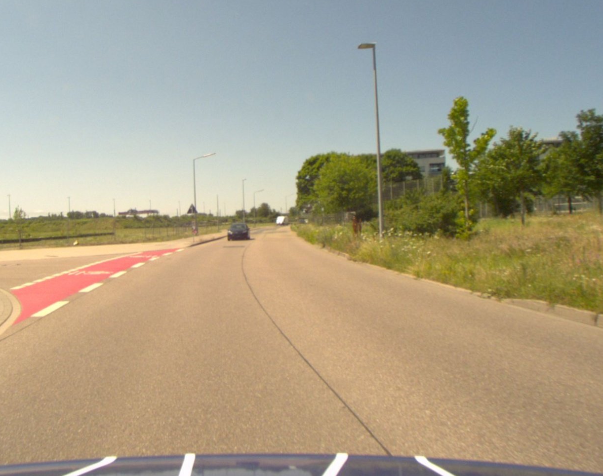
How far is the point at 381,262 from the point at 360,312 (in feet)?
20.7

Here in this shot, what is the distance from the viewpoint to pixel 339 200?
5043cm

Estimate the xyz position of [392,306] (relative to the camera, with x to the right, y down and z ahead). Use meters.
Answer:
(1.57, 1.31, 9.28)

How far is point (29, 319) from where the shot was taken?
741cm

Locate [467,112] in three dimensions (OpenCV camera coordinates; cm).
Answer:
(545, -437, 1758)

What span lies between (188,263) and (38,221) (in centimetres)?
1844

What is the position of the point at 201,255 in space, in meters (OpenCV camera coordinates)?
(-5.18, 0.87, 22.16)

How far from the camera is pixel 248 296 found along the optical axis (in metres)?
10.2

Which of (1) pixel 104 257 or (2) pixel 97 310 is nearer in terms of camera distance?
(2) pixel 97 310

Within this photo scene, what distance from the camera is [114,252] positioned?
24307mm

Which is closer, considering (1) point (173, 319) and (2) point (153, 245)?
(1) point (173, 319)

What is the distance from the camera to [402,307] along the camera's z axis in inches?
365

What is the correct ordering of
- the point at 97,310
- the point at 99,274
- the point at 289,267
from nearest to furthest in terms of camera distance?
the point at 97,310, the point at 99,274, the point at 289,267

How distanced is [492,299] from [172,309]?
5969mm

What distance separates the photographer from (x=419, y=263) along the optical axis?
13927mm

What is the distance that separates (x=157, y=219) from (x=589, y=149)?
3744 centimetres

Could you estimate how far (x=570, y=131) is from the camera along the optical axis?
4533 cm

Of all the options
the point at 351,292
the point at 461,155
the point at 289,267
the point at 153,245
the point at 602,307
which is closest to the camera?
the point at 602,307

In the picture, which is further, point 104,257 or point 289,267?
point 104,257

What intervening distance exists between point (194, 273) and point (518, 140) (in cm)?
1747

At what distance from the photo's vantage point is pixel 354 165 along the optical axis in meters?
59.8

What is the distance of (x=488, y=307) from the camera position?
9394mm

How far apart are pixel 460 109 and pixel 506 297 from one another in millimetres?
10077
